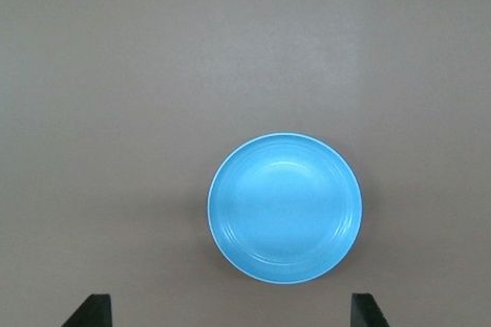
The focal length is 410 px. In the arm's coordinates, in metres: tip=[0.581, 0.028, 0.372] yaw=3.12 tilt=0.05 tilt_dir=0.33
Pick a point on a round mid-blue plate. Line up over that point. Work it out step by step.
Round mid-blue plate: at (283, 196)
Spot straight below the gripper: (264, 167)
Offset right in the image ≈ 0.025 m
Offset up in the image ≈ -0.039 m
Image right, in the arm's axes = (cos(yaw), sin(yaw)) = (cos(3.12), sin(3.12)) = (-1.000, 0.022)
Image up, in the arm's axes = (-sin(yaw), cos(yaw)) = (-0.022, -1.000)
Move = offset right × image right + offset up × image up = 0.025 × (-1.000, 0.022) + (-0.039) × (-0.022, -1.000) = (-0.024, 0.040) m
Target = tip + move = (0.581, 0.028) + (-0.024, 0.040) = (0.557, 0.068) m
Length of the move = √((-0.024)² + 0.040²) = 0.047 m
Lined up already (within 0.02 m)? 0.047 ≥ 0.02, so no
